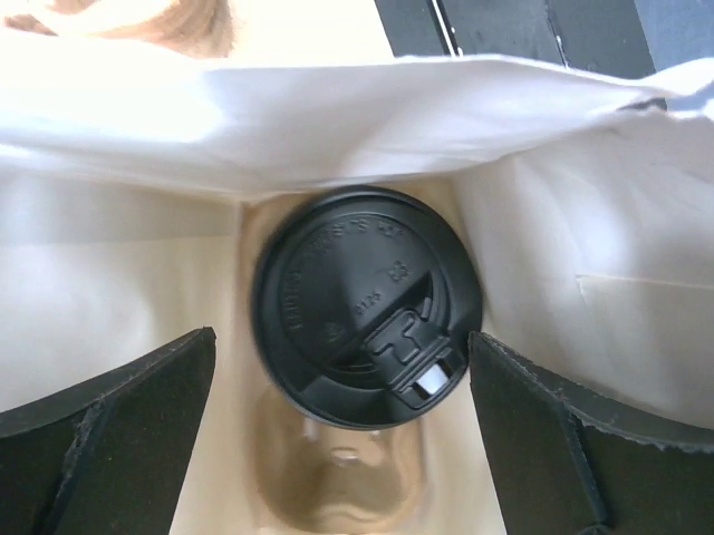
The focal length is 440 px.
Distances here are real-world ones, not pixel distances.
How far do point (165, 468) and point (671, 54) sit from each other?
0.35 metres

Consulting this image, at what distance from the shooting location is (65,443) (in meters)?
0.07

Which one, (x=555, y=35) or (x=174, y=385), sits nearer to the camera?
(x=174, y=385)

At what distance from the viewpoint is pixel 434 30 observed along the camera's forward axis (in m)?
0.29

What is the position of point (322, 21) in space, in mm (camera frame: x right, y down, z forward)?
(-28, -172, 297)

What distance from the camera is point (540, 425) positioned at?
0.09 meters

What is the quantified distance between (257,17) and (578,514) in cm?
33.3

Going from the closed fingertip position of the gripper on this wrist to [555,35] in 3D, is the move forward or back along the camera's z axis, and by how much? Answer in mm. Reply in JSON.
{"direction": "forward", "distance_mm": 133}

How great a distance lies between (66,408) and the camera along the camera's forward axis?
3.21 inches

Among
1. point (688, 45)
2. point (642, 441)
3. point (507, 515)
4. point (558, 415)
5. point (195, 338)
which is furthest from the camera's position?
point (688, 45)

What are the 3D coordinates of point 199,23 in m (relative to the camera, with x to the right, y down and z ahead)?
(-0.102, -0.153, 0.267)

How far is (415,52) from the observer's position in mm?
294

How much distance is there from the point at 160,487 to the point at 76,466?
3.8cm

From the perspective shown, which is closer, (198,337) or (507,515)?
(507,515)

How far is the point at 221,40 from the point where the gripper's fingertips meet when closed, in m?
0.26

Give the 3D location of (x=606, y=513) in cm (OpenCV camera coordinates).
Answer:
(3.8, 3.8, 6.7)

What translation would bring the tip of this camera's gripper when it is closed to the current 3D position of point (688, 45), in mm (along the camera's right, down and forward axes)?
(215, -169, 127)

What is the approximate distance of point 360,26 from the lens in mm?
295

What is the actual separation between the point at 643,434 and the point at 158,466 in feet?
0.35

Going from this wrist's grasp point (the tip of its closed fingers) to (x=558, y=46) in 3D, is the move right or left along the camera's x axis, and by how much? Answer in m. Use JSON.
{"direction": "right", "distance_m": 0.135}

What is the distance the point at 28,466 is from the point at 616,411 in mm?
101

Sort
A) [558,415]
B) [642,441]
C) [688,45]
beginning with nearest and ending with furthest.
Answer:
[642,441] < [558,415] < [688,45]

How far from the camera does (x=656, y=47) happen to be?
277 millimetres

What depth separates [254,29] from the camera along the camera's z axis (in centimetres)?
30.0

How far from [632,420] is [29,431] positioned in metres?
0.10

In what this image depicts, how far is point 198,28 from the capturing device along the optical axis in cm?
27.0

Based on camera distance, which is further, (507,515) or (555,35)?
(555,35)
